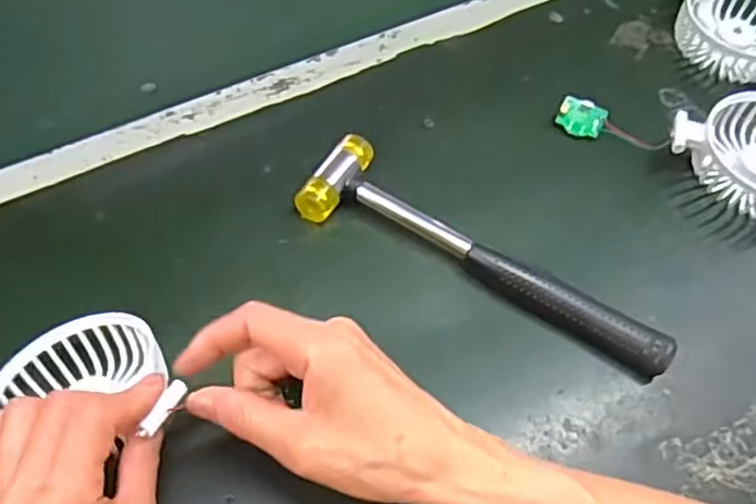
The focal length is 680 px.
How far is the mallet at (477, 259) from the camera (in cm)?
42.7
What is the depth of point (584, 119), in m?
0.48
